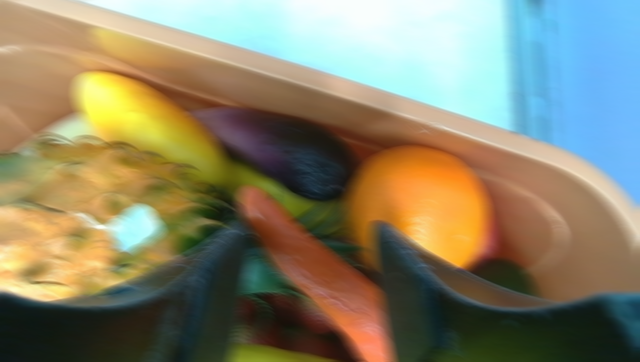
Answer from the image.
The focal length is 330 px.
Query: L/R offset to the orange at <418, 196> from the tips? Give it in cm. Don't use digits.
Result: Right five centimetres
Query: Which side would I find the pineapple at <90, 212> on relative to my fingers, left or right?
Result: Left
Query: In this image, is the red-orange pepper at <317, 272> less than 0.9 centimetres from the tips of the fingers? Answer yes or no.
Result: No
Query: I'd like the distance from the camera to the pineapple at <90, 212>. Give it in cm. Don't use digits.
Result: Thirteen centimetres
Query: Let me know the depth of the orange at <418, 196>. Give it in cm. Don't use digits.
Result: Fifteen centimetres
